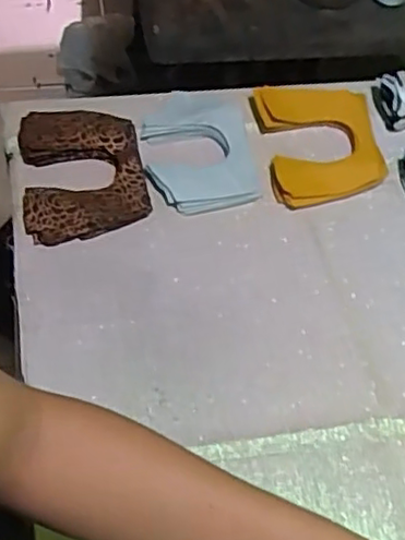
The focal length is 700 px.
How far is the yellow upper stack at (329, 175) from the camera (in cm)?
79.5
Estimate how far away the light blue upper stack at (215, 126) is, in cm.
78.5
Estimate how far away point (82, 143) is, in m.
0.747
